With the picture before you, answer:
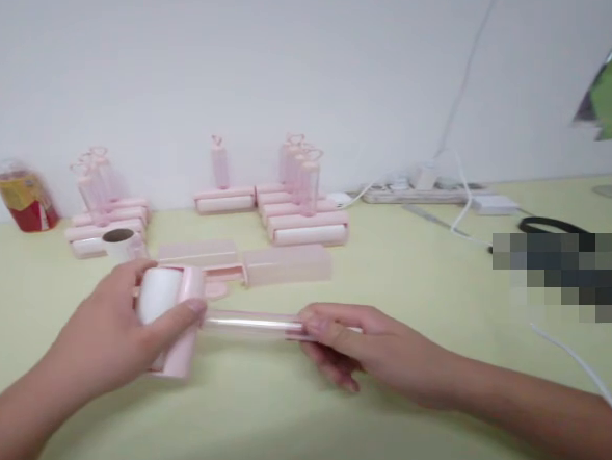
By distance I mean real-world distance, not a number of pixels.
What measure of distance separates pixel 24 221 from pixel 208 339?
0.489 meters

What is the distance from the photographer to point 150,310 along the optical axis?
263 mm

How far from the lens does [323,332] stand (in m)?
0.264

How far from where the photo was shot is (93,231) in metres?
0.458

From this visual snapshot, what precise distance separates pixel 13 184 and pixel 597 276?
3.192 ft

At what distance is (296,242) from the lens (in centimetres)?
51.2

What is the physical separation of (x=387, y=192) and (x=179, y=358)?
0.562m

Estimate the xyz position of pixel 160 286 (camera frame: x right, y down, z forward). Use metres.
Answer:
(-0.125, 0.066, 0.275)

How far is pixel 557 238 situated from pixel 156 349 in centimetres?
72.0

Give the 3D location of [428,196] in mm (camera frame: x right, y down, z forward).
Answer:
(216, -83, 713)

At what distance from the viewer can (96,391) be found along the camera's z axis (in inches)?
7.63

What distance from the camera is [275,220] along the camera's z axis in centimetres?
50.9

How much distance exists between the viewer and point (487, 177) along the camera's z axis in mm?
750

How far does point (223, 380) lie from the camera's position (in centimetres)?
30.4

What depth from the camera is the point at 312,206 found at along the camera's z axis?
52.2cm

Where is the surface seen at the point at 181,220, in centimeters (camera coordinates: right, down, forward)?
(-32.7, -3.3, 85.0)
